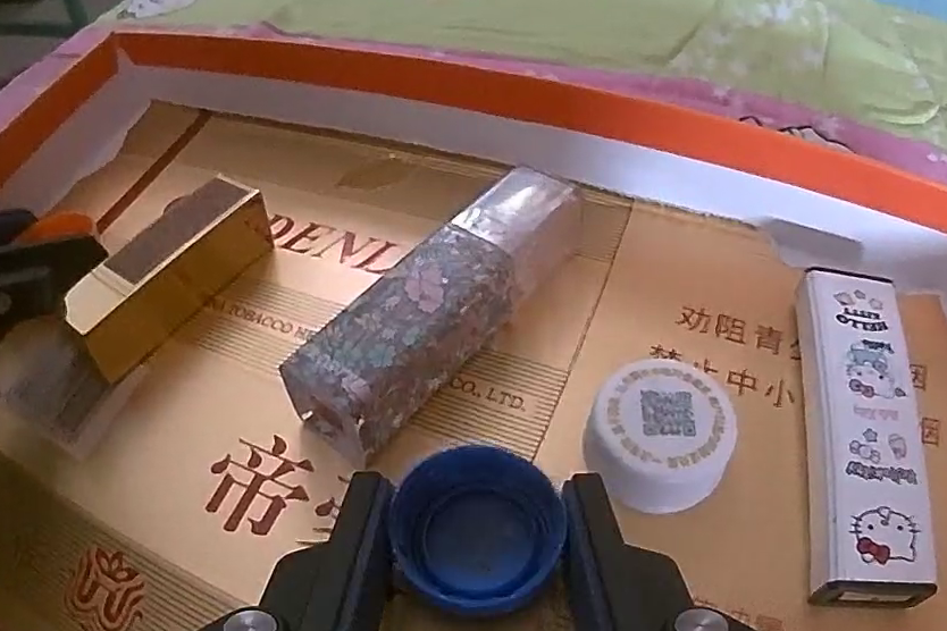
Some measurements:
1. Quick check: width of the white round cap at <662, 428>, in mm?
28
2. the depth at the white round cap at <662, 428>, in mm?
128
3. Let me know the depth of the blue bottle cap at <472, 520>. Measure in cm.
12.5
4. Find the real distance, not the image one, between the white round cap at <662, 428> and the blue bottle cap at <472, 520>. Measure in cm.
3.9
